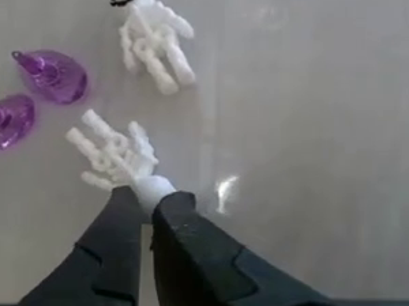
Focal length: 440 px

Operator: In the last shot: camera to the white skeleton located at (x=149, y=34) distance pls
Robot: roughly 11.2 centimeters
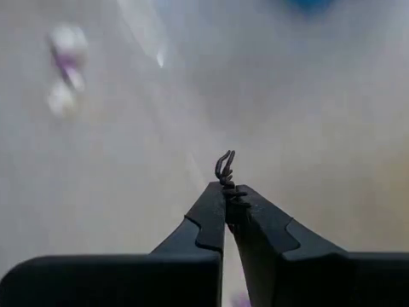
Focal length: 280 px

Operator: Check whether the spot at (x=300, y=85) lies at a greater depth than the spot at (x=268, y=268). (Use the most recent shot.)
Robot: yes
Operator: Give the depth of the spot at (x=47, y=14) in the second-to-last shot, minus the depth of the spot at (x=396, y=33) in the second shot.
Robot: -3.7 centimeters
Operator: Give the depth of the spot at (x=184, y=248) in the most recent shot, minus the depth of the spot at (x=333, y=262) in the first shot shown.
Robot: -4.6 centimeters
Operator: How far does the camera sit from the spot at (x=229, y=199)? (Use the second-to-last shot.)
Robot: roughly 11.2 centimeters
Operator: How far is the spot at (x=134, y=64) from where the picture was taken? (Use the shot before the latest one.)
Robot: roughly 11.4 centimeters
